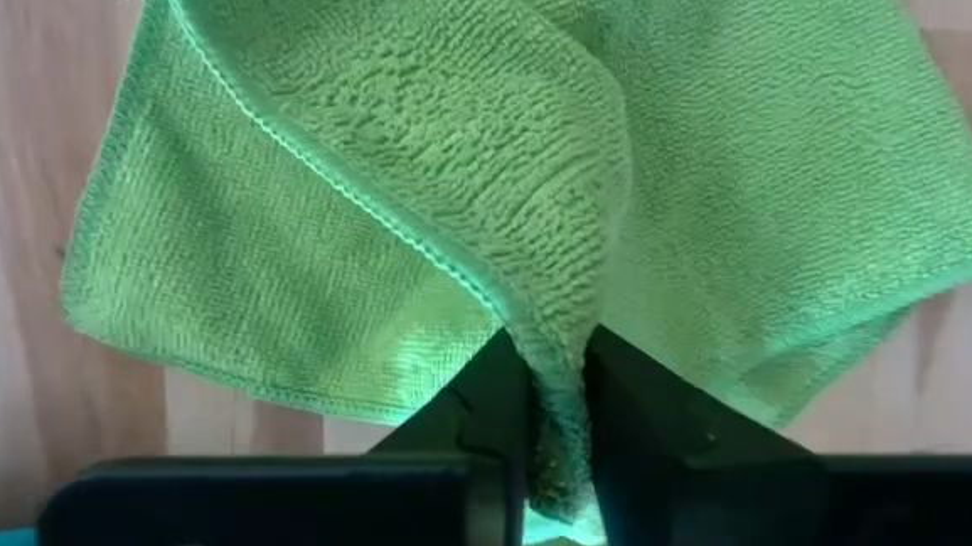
<question>Distance the end effector must still advance to come level with the green towel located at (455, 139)?</question>
<answer>Something like 0.9cm.</answer>
<question>For the gripper to line up with the green towel, what vertical move in the gripper frame is needed?</question>
<answer>Target offset 4.0cm up.</answer>
<question>Could you work out how far sideways the hand needs to shift to line up with the green towel?</question>
<answer>2.0cm to the left or so.</answer>
